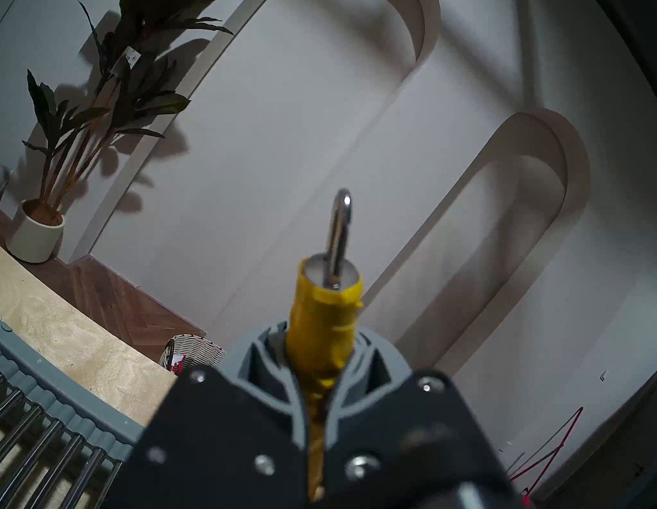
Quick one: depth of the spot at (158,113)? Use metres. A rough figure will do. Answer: About 1.2 meters
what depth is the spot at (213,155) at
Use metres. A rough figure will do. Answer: About 1.5 meters
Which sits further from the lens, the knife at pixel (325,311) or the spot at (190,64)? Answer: The spot at (190,64)
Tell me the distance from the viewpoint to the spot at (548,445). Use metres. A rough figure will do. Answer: About 2.5 meters
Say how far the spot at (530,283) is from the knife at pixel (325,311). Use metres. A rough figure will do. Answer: About 2.0 meters
